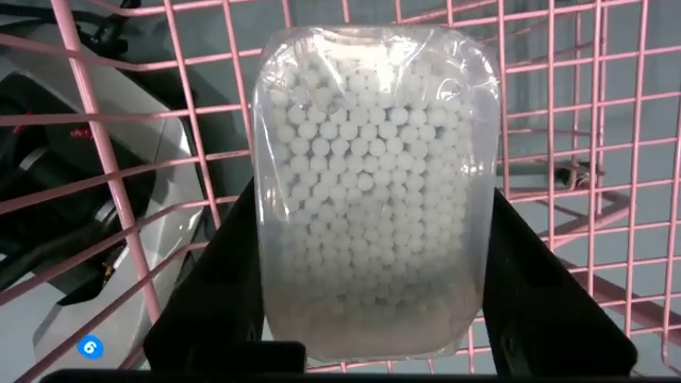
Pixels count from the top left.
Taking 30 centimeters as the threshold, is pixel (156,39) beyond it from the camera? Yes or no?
Yes.
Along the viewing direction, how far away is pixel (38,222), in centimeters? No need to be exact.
Looks like 57 centimeters.
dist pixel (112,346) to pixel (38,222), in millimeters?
I get 250 millimeters.
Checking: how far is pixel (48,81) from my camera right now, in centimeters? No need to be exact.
54 centimeters or so.
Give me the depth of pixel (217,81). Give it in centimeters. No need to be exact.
Close to 71 centimeters.
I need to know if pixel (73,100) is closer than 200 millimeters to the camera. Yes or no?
No.
